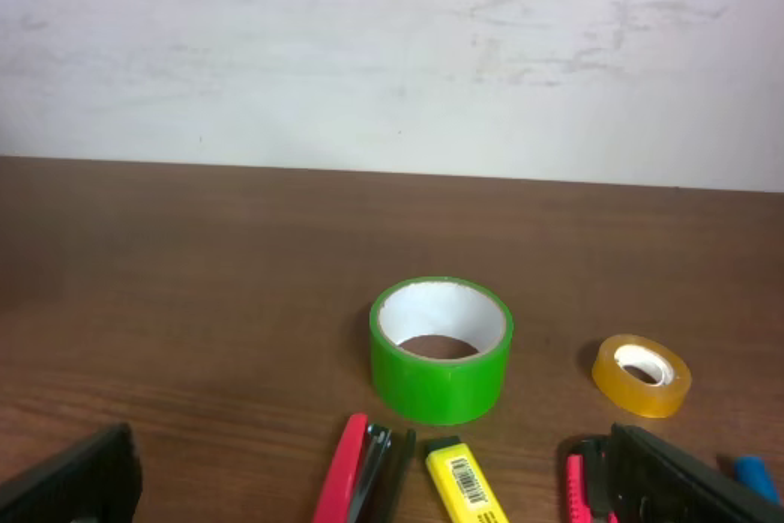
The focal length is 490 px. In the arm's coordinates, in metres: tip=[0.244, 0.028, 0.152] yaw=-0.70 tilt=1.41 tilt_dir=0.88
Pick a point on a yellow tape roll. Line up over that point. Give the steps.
Yellow tape roll: pixel (631, 355)
Where the gripper would land: below the image
Offset right in the image ≈ 0.167 m
Offset up in the image ≈ 0.179 m
Image right, in the arm's axes = (cos(yaw), sin(yaw)) = (cos(-0.70), sin(-0.70)) = (0.765, -0.644)
Image up, in the arm's axes = (-sin(yaw), cos(yaw)) = (0.644, 0.765)
Move = offset right × image right + offset up × image up = 0.167 × (0.765, -0.644) + 0.179 × (0.644, 0.765) = (0.243, 0.029) m
Target = tip + move = (0.244, 0.028) + (0.243, 0.029) = (0.487, 0.057) m
Distance to move = √(0.243² + 0.029²) = 0.245 m
Lined up to begin with (within 0.02 m)? 0.245 ≥ 0.02, so no
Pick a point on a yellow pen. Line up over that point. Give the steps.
Yellow pen: pixel (478, 517)
Where the gripper would land: below the image
Offset right in the image ≈ 0.045 m
Offset up in the image ≈ 0.067 m
Image right, in the arm's axes = (cos(yaw), sin(yaw)) = (cos(-0.70), sin(-0.70)) = (0.765, -0.644)
Image up, in the arm's axes = (-sin(yaw), cos(yaw)) = (0.644, 0.765)
Move = offset right × image right + offset up × image up = 0.045 × (0.765, -0.644) + 0.067 × (0.644, 0.765) = (0.078, 0.022) m
Target = tip + move = (0.244, 0.028) + (0.078, 0.022) = (0.322, 0.050) m
Distance to move = √(0.078² + 0.022²) = 0.081 m
Lined up to begin with (within 0.02 m)? 0.081 ≥ 0.02, so no
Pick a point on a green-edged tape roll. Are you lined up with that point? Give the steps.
Green-edged tape roll: pixel (442, 391)
Where the gripper would land: below the image
Offset right in the image ≈ 0.034 m
Offset up in the image ≈ 0.135 m
Image right, in the arm's axes = (cos(yaw), sin(yaw)) = (cos(-0.70), sin(-0.70)) = (0.765, -0.644)
Image up, in the arm's axes = (-sin(yaw), cos(yaw)) = (0.644, 0.765)
Move = offset right × image right + offset up × image up = 0.034 × (0.765, -0.644) + 0.135 × (0.644, 0.765) = (0.113, 0.081) m
Target = tip + move = (0.244, 0.028) + (0.113, 0.081) = (0.357, 0.109) m
Distance to move = √(0.113² + 0.081²) = 0.139 m
Lined up (within 0.02 m)? 0.139 ≥ 0.02, so no
